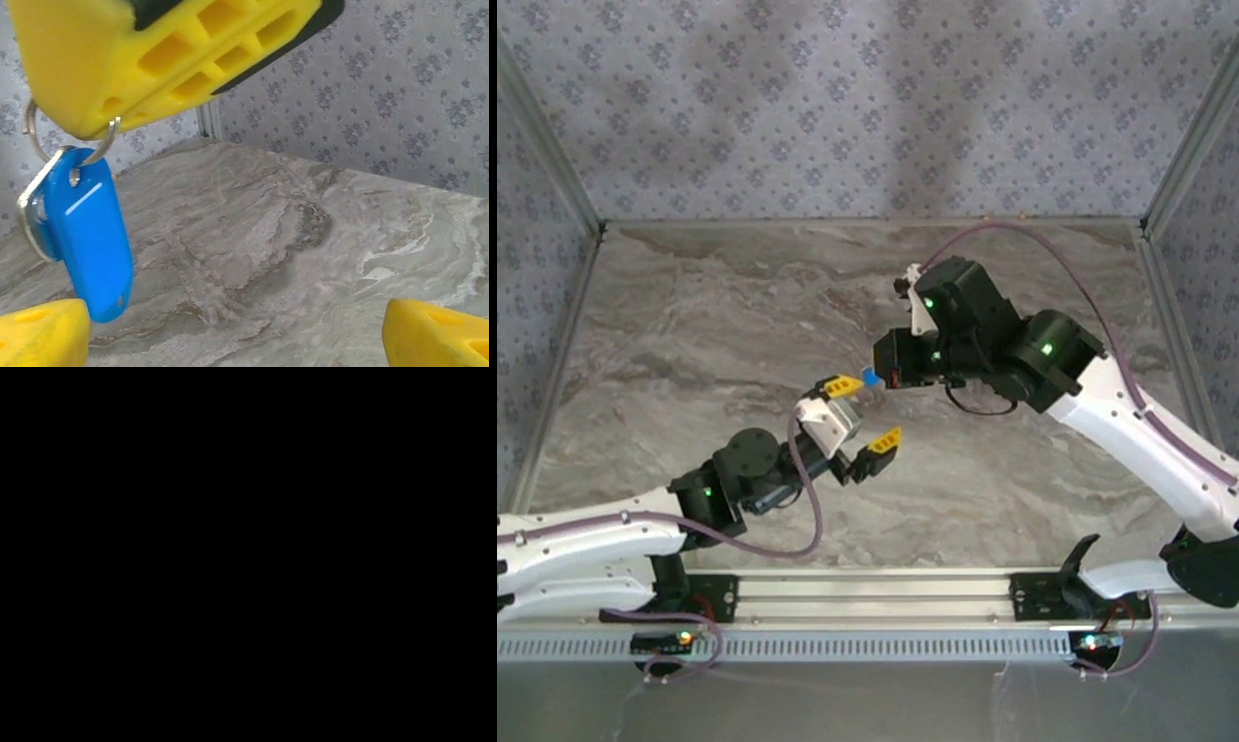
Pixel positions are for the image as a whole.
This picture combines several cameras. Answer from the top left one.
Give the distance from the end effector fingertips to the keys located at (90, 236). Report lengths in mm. 40
